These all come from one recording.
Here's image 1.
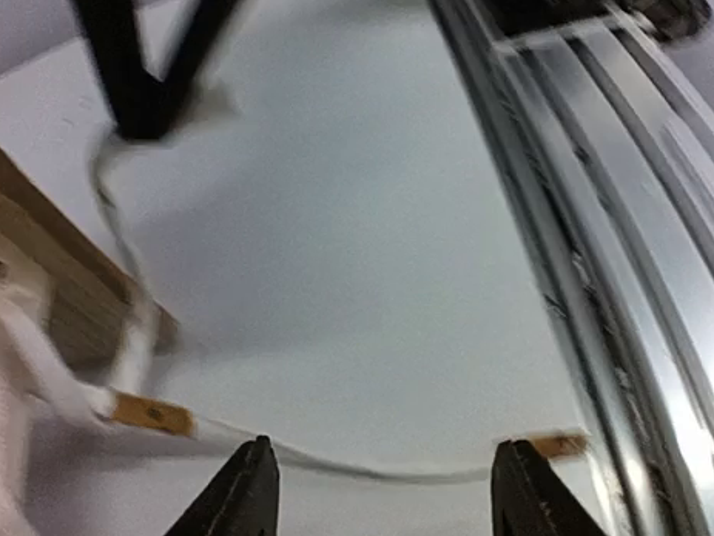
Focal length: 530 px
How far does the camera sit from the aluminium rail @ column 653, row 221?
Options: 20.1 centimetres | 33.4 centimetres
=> 20.1 centimetres
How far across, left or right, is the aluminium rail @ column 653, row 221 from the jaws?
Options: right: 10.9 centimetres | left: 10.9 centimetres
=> right: 10.9 centimetres
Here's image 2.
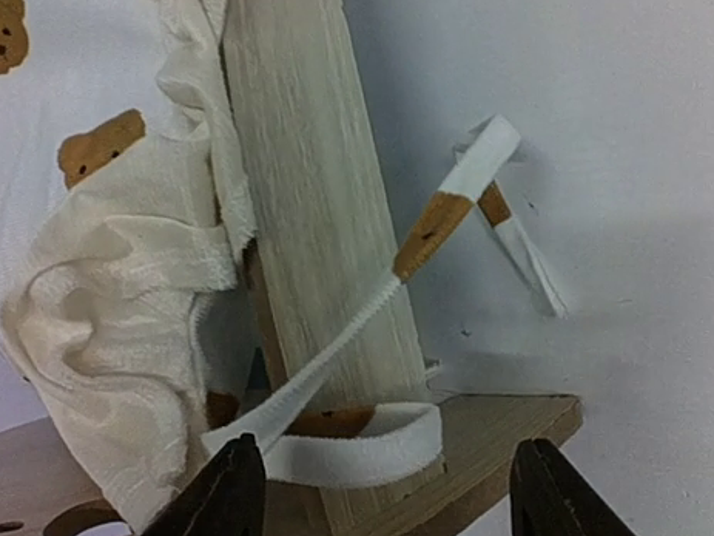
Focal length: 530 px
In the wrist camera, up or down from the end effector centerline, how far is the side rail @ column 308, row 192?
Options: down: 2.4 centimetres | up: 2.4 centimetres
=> up: 2.4 centimetres
